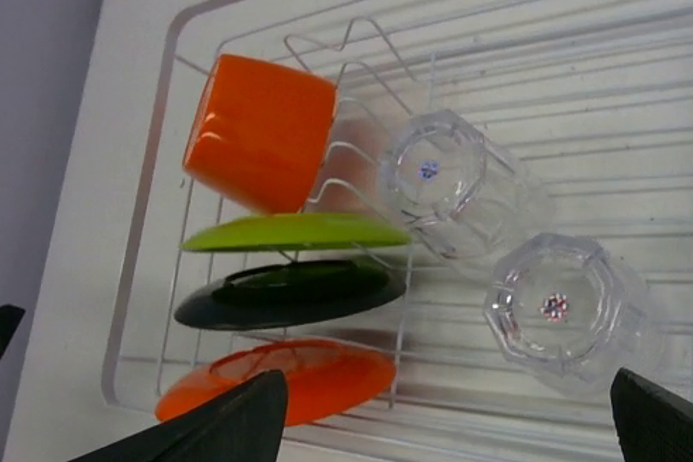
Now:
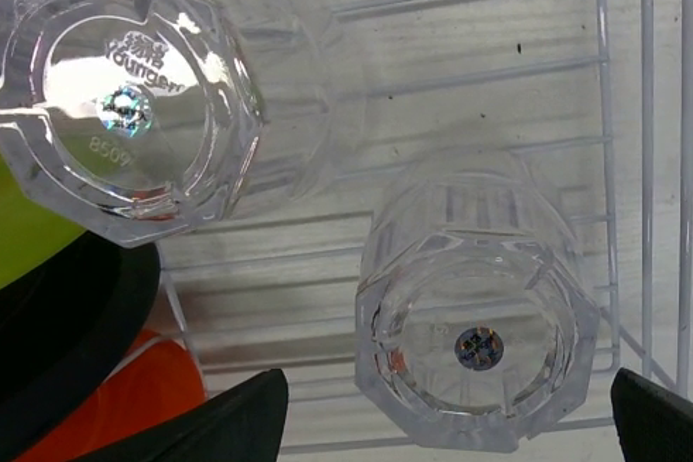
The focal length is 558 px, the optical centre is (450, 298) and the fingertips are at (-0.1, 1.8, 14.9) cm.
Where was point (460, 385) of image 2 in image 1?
[542, 330]
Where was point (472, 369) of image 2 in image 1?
[549, 319]
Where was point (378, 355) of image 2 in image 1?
[499, 296]
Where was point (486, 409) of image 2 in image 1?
[554, 346]
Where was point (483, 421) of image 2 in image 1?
[552, 354]
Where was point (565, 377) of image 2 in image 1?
[603, 342]
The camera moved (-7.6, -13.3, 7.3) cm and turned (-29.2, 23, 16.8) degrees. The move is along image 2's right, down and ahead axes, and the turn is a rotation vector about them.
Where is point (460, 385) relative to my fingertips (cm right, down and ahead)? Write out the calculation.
In image 1: (542, 330)
Lens distortion: small
With the camera's turn undone = (542, 330) rotated by (29.2, -23, -16.8) degrees = (269, 28)
Shift in y = 28 - 385 = -357 px
Pixels from centre = 28 - 298 = -270 px
Depth = (focal length * move down - pixels from centre * move ahead) / shift = (558 * (-13.3) - (-270) * 7.3) / (-357) = (-7421.4 - (-1971)) / (-357) = -5450.4 / (-357) = 15.3 cm
Right of the camera = (x - centre x) * depth / focal length = (460 - 450) * 15.3 / 558 = 0.3 cm
Down from the camera = (y - centre y) * depth / focal length = (385 - 298) * 15.3 / 558 = 2.4 cm
From the fingertips = (right, down, depth) - fingertips = (0.3, 2.4, 15.3) - (-0.1, 1.8, 14.9) = (0.4, 0.6, 0.4) cm
Between the fingers? yes
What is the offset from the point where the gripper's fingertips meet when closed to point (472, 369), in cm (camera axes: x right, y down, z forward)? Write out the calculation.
In image 1: (549, 319)
Lens distortion: small
With the camera's turn undone = (549, 319) rotated by (29.2, -23, -16.8) degrees = (272, 13)
Shift in y = 13 - 369 = -356 px
Pixels from centre = 13 - 298 = -285 px
Depth = (focal length * move down - pixels from centre * move ahead) / shift = (558 * (-13.3) - (-285) * 7.3) / (-356) = (-7421.4 - (-2080.5)) / (-356) = -5340.9 / (-356) = 15.0 cm
Right of the camera = (x - centre x) * depth / focal length = (472 - 450) * 15.0 / 558 = 0.6 cm
Down from the camera = (y - centre y) * depth / focal length = (369 - 298) * 15.0 / 558 = 1.9 cm
From the fingertips = (right, down, depth) - fingertips = (0.6, 1.9, 15.0) - (-0.1, 1.8, 14.9) = (0.7, 0.1, 0.1) cm
Between the fingers? yes
